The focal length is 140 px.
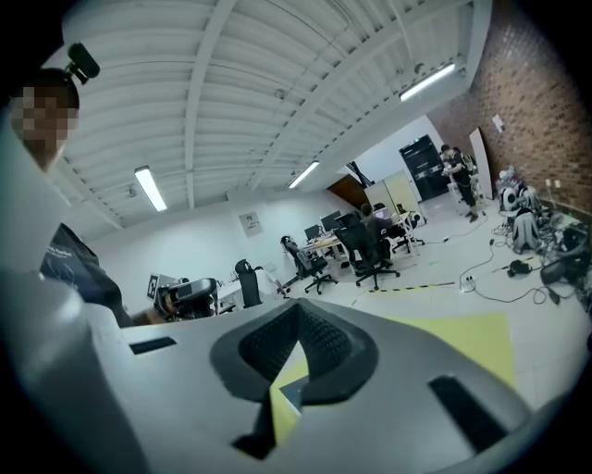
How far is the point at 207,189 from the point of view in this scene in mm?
2867

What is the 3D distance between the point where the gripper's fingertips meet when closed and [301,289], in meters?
3.15

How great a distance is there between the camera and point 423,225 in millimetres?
3021

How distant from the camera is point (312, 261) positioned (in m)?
2.53

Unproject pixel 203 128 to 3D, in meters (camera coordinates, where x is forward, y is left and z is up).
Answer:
(1.391, 1.260, 1.420)

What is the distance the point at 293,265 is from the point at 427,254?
3105 mm

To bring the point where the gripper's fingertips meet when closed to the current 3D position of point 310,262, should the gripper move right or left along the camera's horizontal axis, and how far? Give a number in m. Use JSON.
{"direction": "right", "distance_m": 0.243}

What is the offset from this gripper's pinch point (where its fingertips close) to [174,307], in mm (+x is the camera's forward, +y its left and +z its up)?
(84, 220, -82)

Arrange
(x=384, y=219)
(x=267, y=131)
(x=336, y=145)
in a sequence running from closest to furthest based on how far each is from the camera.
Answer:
(x=384, y=219)
(x=267, y=131)
(x=336, y=145)

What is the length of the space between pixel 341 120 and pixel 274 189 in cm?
270.4

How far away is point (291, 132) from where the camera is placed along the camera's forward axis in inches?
79.89

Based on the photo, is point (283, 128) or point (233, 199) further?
point (233, 199)

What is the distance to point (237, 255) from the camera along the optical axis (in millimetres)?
3171

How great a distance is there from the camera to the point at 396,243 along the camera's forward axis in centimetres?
283.6

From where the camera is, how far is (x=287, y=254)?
12.664ft

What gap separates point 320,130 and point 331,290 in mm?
3152

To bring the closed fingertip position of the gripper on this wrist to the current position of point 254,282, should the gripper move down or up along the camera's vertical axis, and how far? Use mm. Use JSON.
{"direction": "down", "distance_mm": 494}

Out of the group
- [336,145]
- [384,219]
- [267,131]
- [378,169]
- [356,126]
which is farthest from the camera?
[378,169]

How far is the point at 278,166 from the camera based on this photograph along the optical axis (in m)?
3.23

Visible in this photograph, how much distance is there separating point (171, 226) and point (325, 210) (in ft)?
15.89

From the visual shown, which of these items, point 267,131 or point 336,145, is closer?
point 267,131

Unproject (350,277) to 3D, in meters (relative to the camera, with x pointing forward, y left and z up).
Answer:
(2.517, -1.005, -0.818)

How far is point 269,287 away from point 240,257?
1.14 m

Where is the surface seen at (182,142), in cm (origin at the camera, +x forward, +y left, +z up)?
(139.1, 157.6, 126.9)

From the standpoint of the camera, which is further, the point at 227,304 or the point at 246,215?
the point at 246,215

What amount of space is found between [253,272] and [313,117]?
267.1 centimetres

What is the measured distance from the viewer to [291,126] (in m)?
1.96
